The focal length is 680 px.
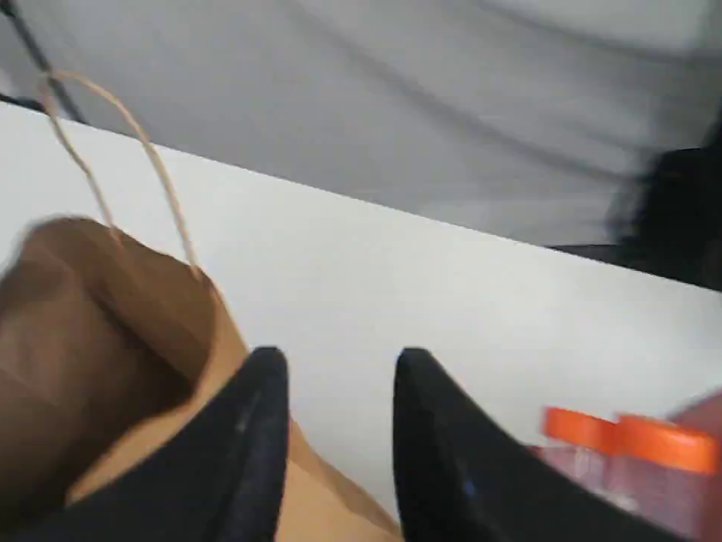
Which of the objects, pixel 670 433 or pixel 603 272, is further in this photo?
pixel 603 272

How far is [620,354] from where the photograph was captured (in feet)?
1.610

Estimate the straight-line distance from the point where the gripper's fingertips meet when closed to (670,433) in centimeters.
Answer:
19.5

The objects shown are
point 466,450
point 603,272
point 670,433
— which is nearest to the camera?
point 466,450

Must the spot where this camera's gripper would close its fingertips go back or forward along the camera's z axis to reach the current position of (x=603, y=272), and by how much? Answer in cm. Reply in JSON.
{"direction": "forward", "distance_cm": 41.3}

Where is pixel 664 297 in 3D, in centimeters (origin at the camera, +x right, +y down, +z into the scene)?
(21.7, 1.9, 50.2)

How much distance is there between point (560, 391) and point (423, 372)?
0.415 meters

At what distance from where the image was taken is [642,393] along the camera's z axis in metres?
0.468

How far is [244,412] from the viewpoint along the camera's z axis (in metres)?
0.090

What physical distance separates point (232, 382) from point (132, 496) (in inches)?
1.25

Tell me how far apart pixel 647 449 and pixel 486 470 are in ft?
0.730

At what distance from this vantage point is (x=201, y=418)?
0.089 meters

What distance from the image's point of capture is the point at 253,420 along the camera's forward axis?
0.090 metres

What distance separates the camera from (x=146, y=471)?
0.076 m

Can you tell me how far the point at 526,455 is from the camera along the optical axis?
0.267 ft

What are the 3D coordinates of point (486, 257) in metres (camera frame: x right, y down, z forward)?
(0.106, -0.011, 0.581)

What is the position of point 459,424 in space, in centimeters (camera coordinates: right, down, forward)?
(1.3, 2.0, 9.0)

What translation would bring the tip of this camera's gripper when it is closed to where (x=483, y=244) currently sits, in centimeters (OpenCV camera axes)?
(10.8, -4.5, 46.5)

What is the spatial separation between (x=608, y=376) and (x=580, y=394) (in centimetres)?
2.4

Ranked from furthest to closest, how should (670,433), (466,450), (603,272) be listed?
(603,272)
(670,433)
(466,450)

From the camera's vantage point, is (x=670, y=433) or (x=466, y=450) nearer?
(x=466, y=450)

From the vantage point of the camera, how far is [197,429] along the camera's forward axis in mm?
86

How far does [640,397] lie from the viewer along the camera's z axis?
18.40 inches

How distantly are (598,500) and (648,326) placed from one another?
45.9cm

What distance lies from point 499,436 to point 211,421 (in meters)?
0.037
